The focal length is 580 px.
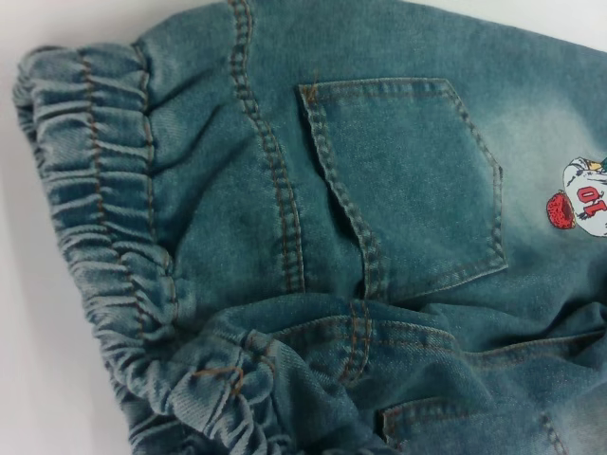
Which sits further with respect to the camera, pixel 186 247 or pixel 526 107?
pixel 526 107

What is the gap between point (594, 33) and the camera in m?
0.455

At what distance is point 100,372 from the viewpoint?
0.213 metres

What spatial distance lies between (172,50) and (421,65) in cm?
15.7

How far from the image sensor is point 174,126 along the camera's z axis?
8.89 inches

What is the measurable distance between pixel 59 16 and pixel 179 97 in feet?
0.184

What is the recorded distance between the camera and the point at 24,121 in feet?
0.680

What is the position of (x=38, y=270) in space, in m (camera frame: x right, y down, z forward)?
(-0.092, 0.014, 0.207)

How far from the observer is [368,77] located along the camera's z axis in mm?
302

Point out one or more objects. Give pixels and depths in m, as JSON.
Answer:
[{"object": "pocket", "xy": [408, 180], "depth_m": 0.304}, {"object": "puckered waist", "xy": [95, 190], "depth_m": 0.210}]

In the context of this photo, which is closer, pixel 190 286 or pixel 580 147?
pixel 190 286

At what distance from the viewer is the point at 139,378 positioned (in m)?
0.197

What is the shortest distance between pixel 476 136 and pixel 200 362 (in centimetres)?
22.3

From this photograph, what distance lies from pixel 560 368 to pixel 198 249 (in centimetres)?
19.2

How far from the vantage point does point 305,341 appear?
0.231m

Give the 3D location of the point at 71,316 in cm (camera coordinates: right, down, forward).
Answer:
(-8.1, 3.1, 21.1)

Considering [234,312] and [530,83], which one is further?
[530,83]

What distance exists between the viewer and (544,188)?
370mm
